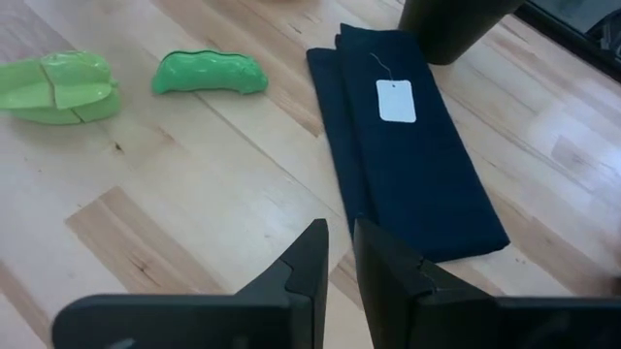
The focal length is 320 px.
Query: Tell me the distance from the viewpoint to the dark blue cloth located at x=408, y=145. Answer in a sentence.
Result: It's roughly 284 millimetres from the lens.
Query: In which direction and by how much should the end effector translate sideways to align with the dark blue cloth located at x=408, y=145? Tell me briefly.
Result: About 75 millimetres right, I think.
